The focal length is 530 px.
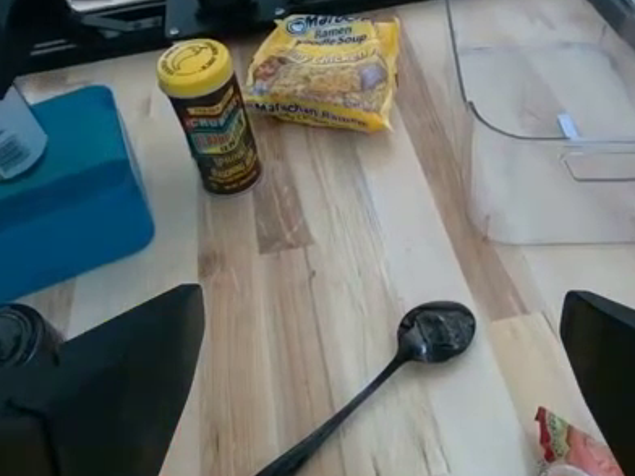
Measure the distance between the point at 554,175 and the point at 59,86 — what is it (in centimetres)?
47.9

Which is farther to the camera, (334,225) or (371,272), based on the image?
(334,225)

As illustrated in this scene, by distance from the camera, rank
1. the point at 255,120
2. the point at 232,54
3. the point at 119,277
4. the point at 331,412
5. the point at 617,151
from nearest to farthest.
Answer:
the point at 617,151 → the point at 331,412 → the point at 119,277 → the point at 255,120 → the point at 232,54

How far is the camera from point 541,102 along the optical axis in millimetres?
435

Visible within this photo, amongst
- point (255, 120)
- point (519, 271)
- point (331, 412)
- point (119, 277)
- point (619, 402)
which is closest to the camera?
point (619, 402)

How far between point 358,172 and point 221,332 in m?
0.162

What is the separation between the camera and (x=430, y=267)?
13.81 inches

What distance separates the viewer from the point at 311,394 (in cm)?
30.9

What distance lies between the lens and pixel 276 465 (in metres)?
0.283

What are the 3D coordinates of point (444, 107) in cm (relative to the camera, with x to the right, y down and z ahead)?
(10.9, -11.2, 44.6)

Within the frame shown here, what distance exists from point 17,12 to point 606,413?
0.336m

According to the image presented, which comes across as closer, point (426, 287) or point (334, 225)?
point (426, 287)

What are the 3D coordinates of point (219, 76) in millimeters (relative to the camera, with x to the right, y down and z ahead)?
(-63, -104, 341)

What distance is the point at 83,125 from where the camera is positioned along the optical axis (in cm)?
42.9

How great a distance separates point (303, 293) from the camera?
351 millimetres

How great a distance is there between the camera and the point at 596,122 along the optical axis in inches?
16.30

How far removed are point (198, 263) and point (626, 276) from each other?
285mm

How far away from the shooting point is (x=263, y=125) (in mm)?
460

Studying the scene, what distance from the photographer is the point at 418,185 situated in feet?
1.300

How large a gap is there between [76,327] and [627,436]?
34.4 cm

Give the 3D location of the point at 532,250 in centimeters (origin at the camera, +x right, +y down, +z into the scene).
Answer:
(14.4, 0.8, 34.7)

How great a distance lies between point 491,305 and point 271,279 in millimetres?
145

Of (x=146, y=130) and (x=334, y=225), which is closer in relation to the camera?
(x=334, y=225)
